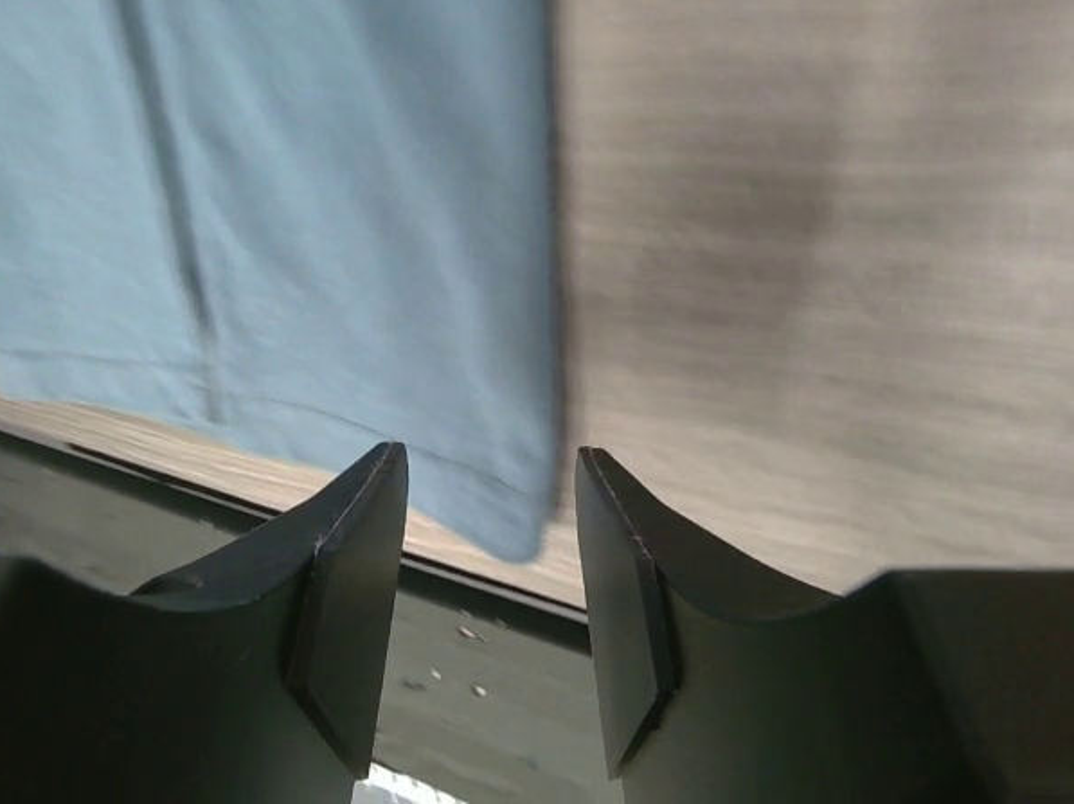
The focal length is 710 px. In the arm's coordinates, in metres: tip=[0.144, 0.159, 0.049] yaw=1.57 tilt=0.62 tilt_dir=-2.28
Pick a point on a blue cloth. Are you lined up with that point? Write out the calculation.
Blue cloth: at (243, 173)
Spot straight below the gripper: (556, 386)
Offset right in the image: about -0.096 m
Offset up in the image: about 0.043 m
Image right, in the arm's axes = (cos(yaw), sin(yaw)) = (cos(1.57), sin(1.57)) = (0.001, 1.000)
Image up, in the arm's axes = (-sin(yaw), cos(yaw)) = (-1.000, 0.001)
Move = offset right * image right + offset up * image up = -0.096 * (0.001, 1.000) + 0.043 * (-1.000, 0.001) = (-0.043, -0.096) m
New position = tip + move = (0.144, 0.159) + (-0.043, -0.096) = (0.101, 0.063) m
Distance to move = sqrt((-0.043)^2 + (-0.096)^2) = 0.105 m
Lined up (within 0.02 m)? 0.105 >= 0.02, so no
